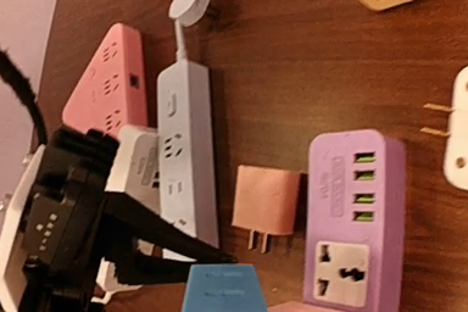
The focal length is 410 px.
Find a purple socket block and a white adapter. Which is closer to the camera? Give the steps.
Purple socket block: pixel (334, 184), depth ~ 22.3 cm
White adapter: pixel (188, 190), depth ~ 32.1 cm
Comparison: 22.3 < 32.1
Closer to the camera: purple socket block
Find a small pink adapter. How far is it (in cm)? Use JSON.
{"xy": [106, 101], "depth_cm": 42.1}
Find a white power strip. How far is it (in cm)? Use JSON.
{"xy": [133, 176], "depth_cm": 35.6}
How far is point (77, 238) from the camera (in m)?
0.141
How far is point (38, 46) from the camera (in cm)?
76.4
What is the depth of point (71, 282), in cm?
18.0
